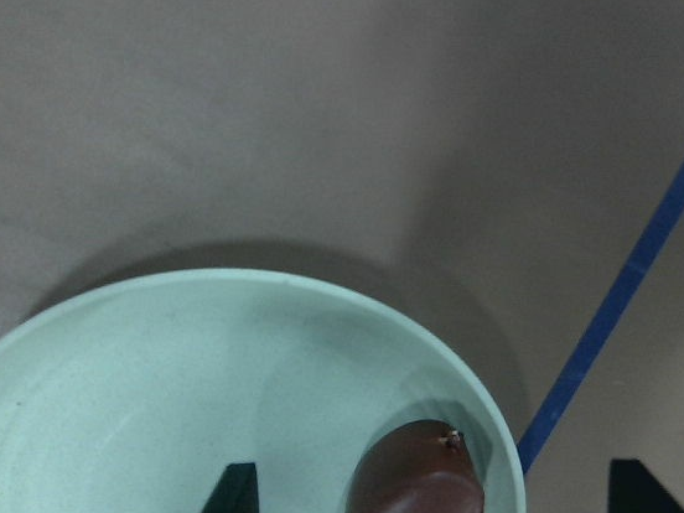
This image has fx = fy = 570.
The alignment correction needed for the dark reddish-brown bun in the gripper's frame is 0.003 m to the left and 0.016 m down.
In the gripper's forward direction, the gap from the tips to the dark reddish-brown bun measures 0.015 m.
